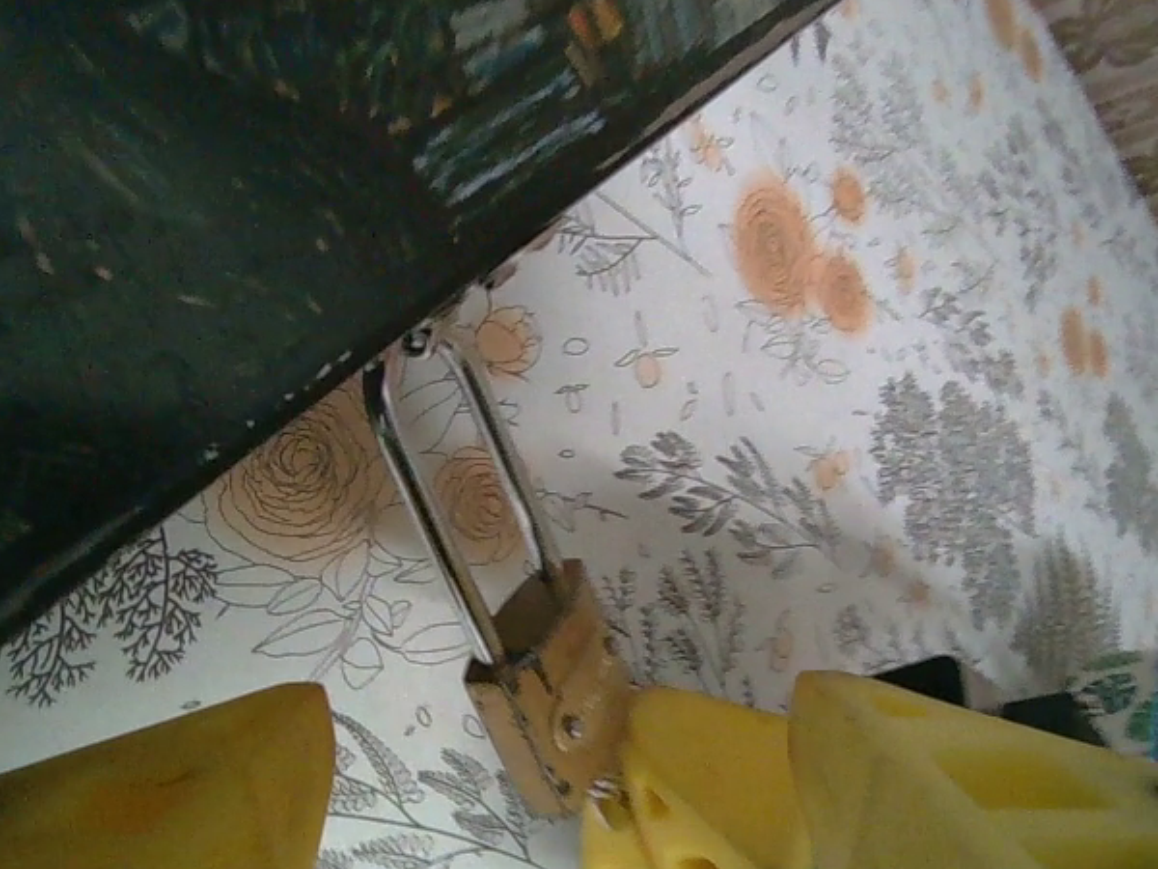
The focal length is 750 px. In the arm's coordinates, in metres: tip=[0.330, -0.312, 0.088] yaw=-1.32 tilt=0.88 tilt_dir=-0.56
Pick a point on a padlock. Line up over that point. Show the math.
Padlock: at (545, 694)
Spot straight below the gripper: (486, 694)
Gap right in the image: about 0.010 m
Gap up in the image: about -0.002 m
Image right, in the arm's axes = (cos(yaw), sin(yaw)) = (cos(-1.32), sin(-1.32)) = (0.248, -0.969)
Image up, in the arm's axes = (-sin(yaw), cos(yaw)) = (0.969, 0.248)
Move = gap right * image right + gap up * image up = 0.010 * (0.248, -0.969) + (-0.002) * (0.969, 0.248) = (0.001, -0.010) m
Target = tip + move = (0.330, -0.312) + (0.001, -0.010) = (0.331, -0.322) m
Length of the move = sqrt(0.001^2 + (-0.010)^2) = 0.010 m
Already lined up (within 0.02 m)? 0.010 < 0.02, so yes
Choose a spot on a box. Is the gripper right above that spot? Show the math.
Box: at (155, 265)
Spot straight below the gripper: (486, 694)
Gap right in the image: about -0.052 m
Gap up in the image: about 0.042 m
Image right, in the arm's axes = (cos(yaw), sin(yaw)) = (cos(-1.32), sin(-1.32)) = (0.248, -0.969)
Image up, in the arm's axes = (-sin(yaw), cos(yaw)) = (0.969, 0.248)
Move = gap right * image right + gap up * image up = -0.052 * (0.248, -0.969) + 0.042 * (0.969, 0.248) = (0.028, 0.061) m
Target = tip + move = (0.330, -0.312) + (0.028, 0.061) = (0.358, -0.251) m
Length of the move = sqrt(0.028^2 + 0.061^2) = 0.067 m
Lined up (within 0.02 m)? 0.067 >= 0.02, so no
